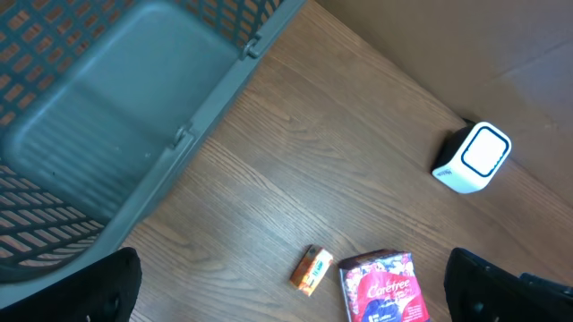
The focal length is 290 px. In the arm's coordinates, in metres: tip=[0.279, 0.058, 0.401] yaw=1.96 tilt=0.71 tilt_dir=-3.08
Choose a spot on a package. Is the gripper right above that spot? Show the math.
Package: at (380, 287)
Spot straight below the gripper: (220, 232)
Gap right in the image ~ 0.260 m
Gap up in the image ~ -0.088 m
Image right, in the arm's axes = (cos(yaw), sin(yaw)) = (cos(1.96), sin(1.96)) = (-0.379, 0.925)
Image up, in the arm's axes = (-sin(yaw), cos(yaw)) = (-0.925, -0.379)
Move = gap right * image right + gap up * image up = 0.260 * (-0.379, 0.925) + (-0.088) * (-0.925, -0.379) = (-0.017, 0.274) m
Target = tip + move = (0.279, 0.058) + (-0.017, 0.274) = (0.262, 0.332) m
Distance to move = sqrt((-0.017)**2 + 0.274**2) = 0.275 m
Lined up (within 0.02 m)? 0.275 >= 0.02, so no
